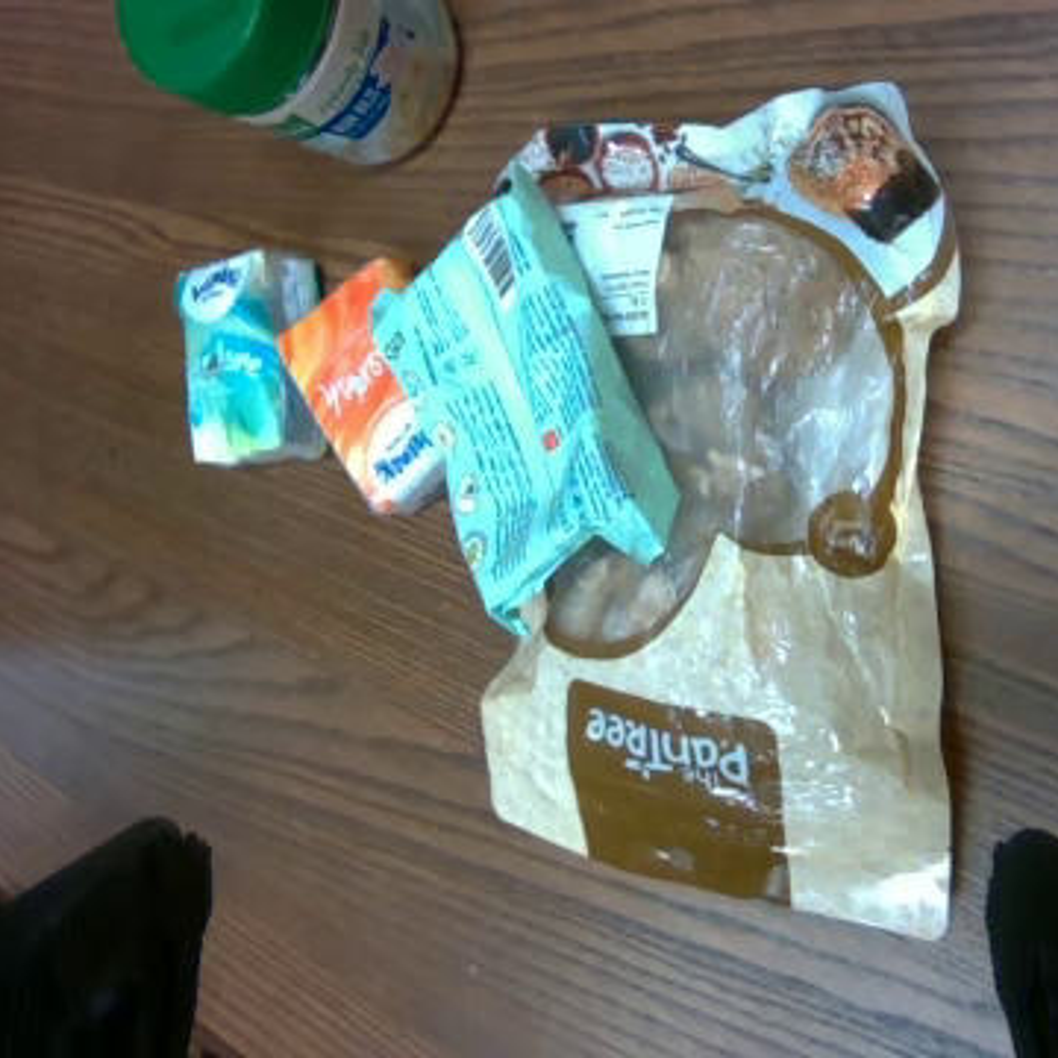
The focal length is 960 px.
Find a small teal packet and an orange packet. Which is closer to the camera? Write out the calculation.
Small teal packet: at (492, 333), depth ≈ 27.8 cm
Orange packet: at (327, 351), depth ≈ 32.2 cm
Compare the depths: 27.8 < 32.2
Closer: small teal packet
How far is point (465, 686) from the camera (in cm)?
34.2
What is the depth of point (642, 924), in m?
0.312
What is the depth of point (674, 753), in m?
0.272
